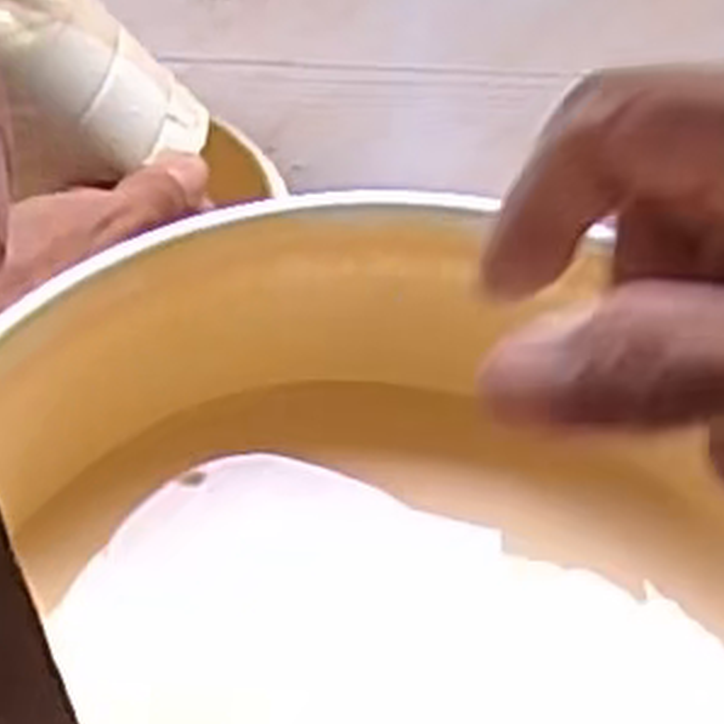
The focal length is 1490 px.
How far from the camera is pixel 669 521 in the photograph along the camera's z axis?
47.3cm

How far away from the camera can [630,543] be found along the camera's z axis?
0.478m

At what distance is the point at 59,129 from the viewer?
56.1 cm

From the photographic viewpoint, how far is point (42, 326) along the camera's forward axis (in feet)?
1.436

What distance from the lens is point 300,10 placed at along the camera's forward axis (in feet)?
3.444

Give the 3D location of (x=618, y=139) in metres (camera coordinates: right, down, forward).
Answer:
(0.047, -0.041, 0.282)

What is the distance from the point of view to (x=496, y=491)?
49.5 cm

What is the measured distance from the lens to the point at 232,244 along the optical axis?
1.509 feet

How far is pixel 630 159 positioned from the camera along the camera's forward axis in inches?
11.09

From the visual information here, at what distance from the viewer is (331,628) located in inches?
21.61
